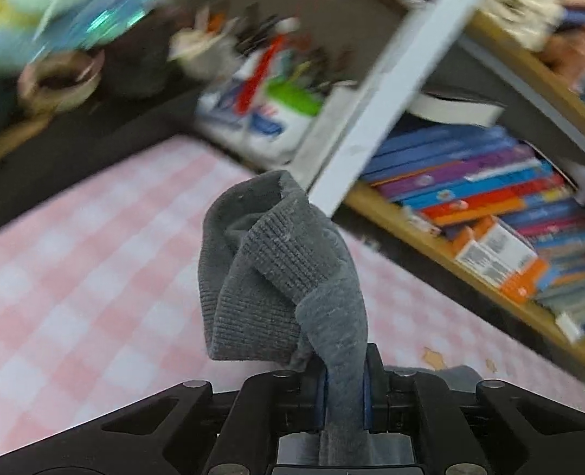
Along the camera's viewing axis, the grey garment at pixel (x=272, y=274) is 14 cm out.
Relative to the camera, point (x=495, y=300) sits at a depth of 54 cm.
The estimated distance from the grey garment at pixel (x=272, y=274) to point (x=495, y=300) is 51 cm.
Point (x=482, y=333) is at a depth of 49 cm.
